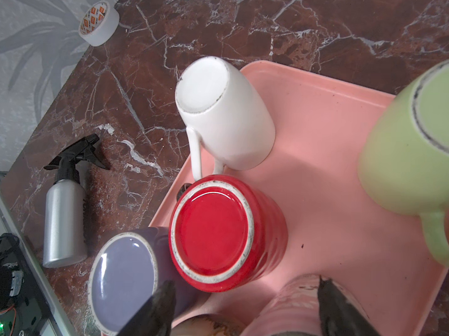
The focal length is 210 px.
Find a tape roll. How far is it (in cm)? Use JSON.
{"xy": [98, 23], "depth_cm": 46.7}
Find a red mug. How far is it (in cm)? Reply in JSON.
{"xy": [211, 231], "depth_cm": 15.9}
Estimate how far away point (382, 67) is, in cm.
23.2
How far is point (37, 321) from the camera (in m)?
0.300
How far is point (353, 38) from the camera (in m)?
0.254
